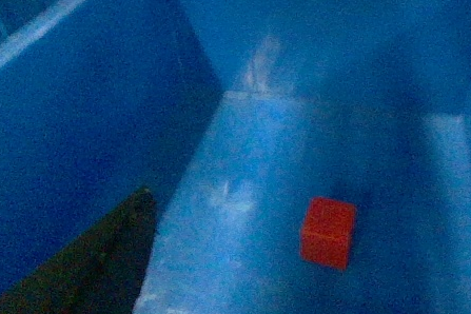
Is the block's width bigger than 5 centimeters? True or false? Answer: False.
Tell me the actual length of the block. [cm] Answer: 5.2
